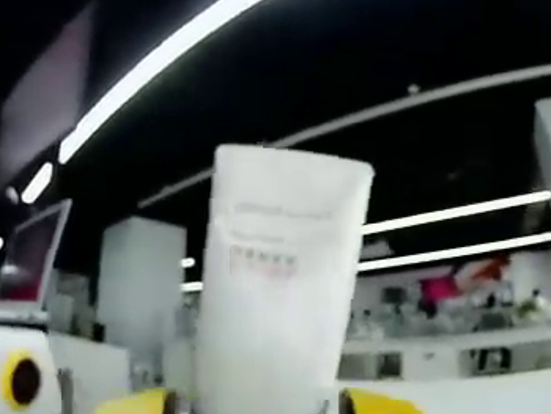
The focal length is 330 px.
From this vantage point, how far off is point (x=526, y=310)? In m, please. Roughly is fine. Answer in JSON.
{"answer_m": 3.3}

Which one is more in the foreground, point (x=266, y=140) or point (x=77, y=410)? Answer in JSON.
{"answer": "point (x=77, y=410)"}

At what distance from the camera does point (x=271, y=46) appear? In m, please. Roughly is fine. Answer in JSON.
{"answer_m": 2.3}

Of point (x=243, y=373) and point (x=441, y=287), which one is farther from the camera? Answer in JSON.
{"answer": "point (x=441, y=287)"}

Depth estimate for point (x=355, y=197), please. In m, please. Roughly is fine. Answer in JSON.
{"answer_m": 0.1}

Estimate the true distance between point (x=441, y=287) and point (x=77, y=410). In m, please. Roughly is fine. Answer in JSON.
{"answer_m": 4.5}

